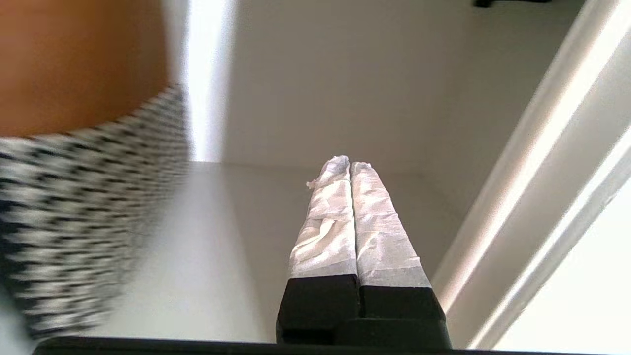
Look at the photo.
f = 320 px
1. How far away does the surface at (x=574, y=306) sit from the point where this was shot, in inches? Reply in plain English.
It's 20.8 inches away.
